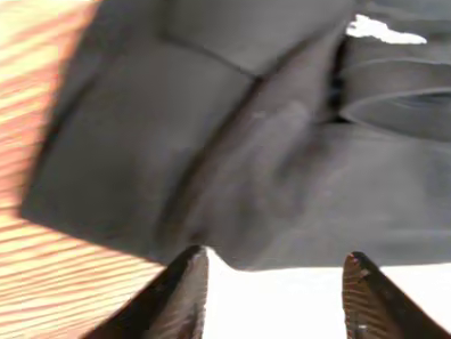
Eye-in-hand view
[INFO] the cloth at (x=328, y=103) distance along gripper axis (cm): 10.5
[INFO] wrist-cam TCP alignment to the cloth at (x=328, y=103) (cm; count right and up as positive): [2.6, 0.4]
